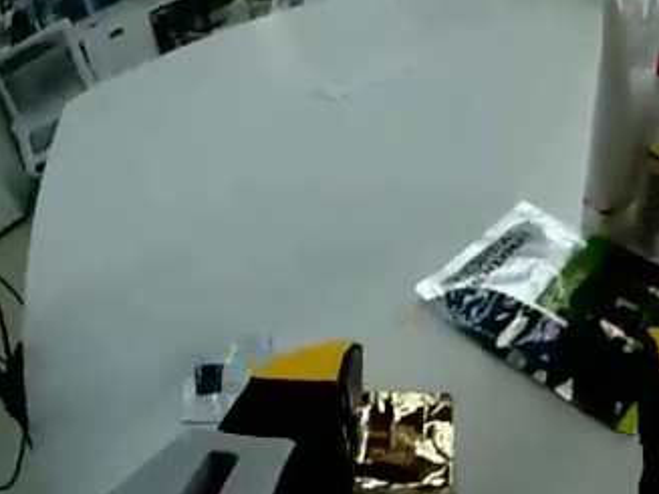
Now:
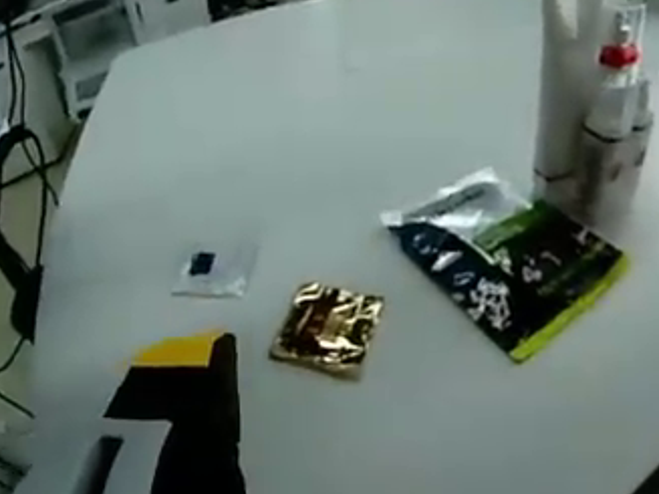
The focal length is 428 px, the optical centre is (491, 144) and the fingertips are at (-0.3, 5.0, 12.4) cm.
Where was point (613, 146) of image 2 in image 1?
out of view
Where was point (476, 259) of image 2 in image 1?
[546, 323]
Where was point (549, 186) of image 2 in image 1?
[604, 219]
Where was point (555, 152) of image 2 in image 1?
[612, 181]
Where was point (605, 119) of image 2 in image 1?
out of view
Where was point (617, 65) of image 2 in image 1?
out of view
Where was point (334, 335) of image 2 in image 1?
[406, 452]
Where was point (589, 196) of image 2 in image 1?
[654, 226]
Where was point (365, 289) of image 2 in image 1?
[420, 386]
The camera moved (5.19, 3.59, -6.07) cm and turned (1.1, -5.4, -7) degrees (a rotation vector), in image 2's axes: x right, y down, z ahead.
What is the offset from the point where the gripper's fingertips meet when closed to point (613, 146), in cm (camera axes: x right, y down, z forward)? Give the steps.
Same point in image 1: out of view, so can't triangulate
Estimated depth ≈ 29.5 cm
Right of the camera ≈ 8.7 cm
Down from the camera ≈ 0.2 cm
Offset = (right, down, depth) - fingertips = (8.7, 0.2, 29.5) - (-0.3, 5.0, 12.4) = (9.0, -4.8, 17.1) cm
Between the fingers? no
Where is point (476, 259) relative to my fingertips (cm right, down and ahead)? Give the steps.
Same point in image 1: (546, 323)
Lens distortion: small
With the camera's turn undone = (546, 323) rotated by (-1.1, 5.4, 7) degrees = (565, 343)
Disparity in x = 565 - 476 = 89 px
Pixels from centre = 565 - 491 = 74 px
Depth = (focal length × move right - pixels from centre × move ahead) / disparity = (428 × 5.19 - 74 × (-6.07)) / 89 = (2221.32 - (-449.18)) / 89 = 2670.5 / 89 = 30.0 cm
Right of the camera ≈ -1.0 cm
Down from the camera ≈ 8.3 cm
Offset = (right, down, depth) - fingertips = (-1.0, 8.3, 30.0) - (-0.3, 5.0, 12.4) = (-0.7, 3.3, 17.6) cm
Between the fingers? no
